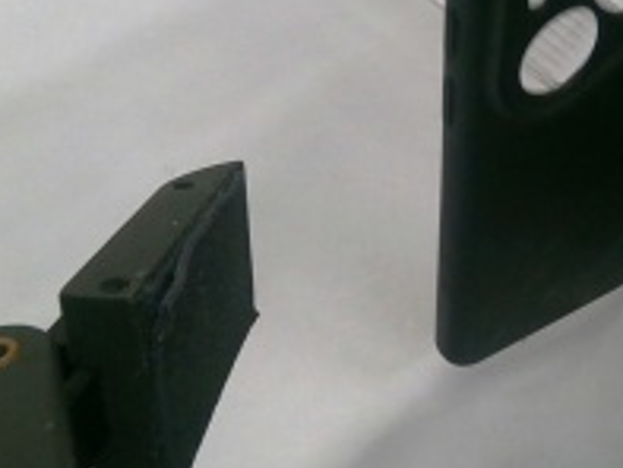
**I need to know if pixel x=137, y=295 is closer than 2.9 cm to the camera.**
no

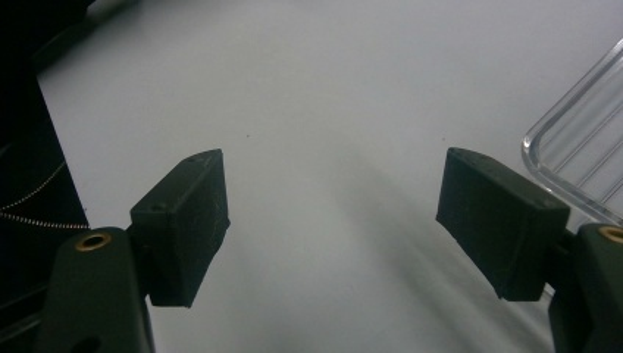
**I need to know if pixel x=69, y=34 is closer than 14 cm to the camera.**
no

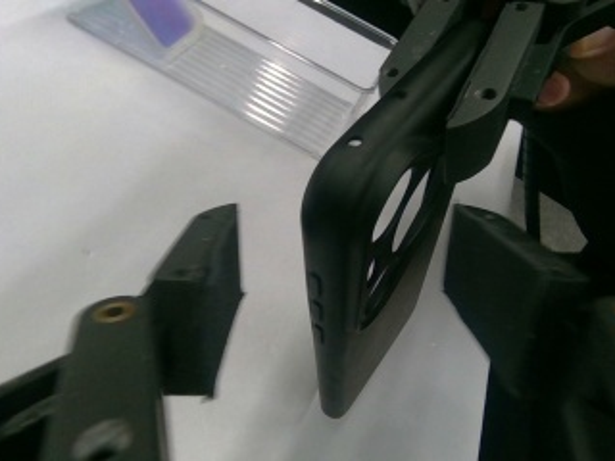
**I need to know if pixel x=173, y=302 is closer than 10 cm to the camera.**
yes

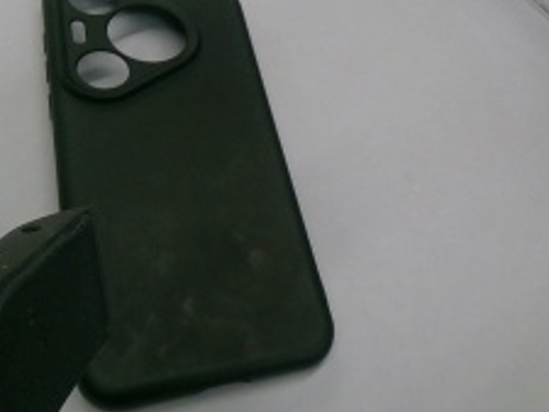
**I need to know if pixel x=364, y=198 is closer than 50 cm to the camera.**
yes

